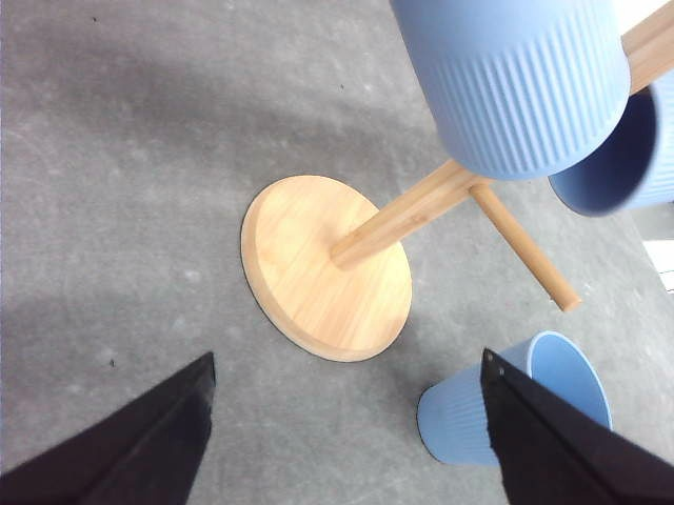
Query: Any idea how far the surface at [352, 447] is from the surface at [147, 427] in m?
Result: 0.252 m
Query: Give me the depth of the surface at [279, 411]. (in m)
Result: 0.297 m
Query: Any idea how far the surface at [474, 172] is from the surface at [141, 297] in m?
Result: 0.196 m
